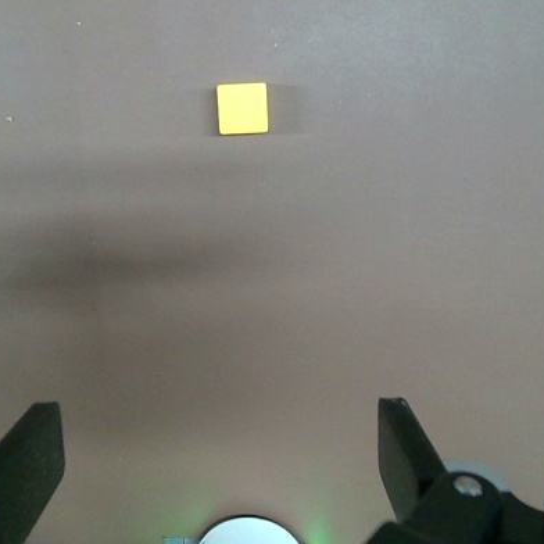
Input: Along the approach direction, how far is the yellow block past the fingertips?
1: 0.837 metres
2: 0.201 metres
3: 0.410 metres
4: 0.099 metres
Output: 3
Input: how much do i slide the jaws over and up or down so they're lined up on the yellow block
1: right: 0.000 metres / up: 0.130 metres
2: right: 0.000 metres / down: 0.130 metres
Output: 1
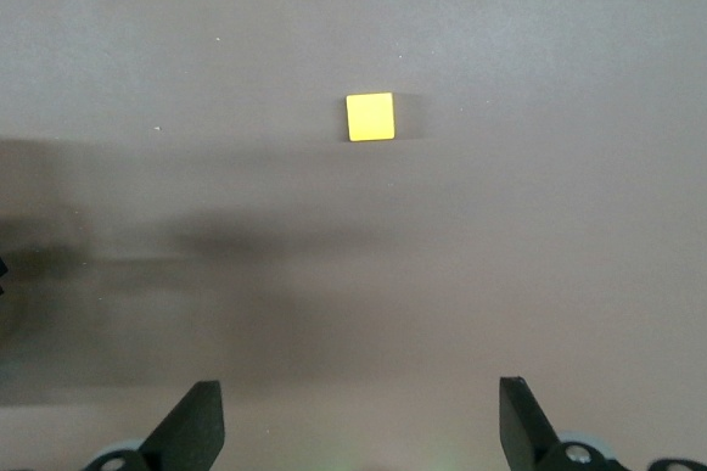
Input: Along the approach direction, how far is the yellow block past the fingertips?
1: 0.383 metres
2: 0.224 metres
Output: 1
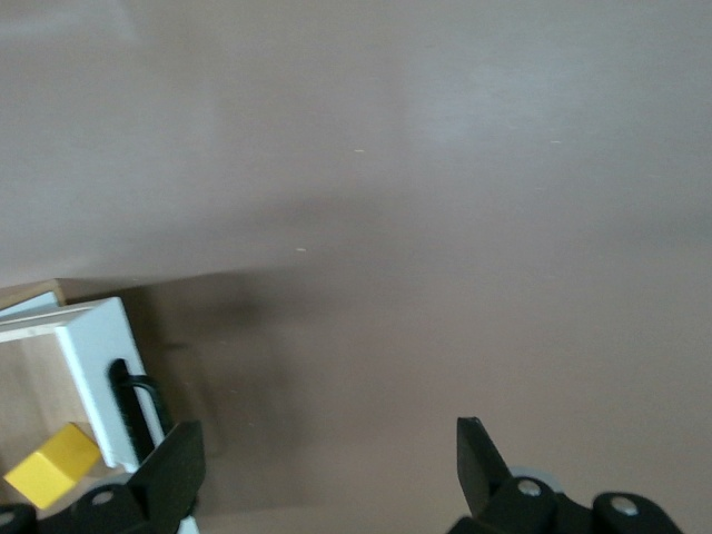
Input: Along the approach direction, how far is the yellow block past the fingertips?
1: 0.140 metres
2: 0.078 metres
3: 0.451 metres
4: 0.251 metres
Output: 4
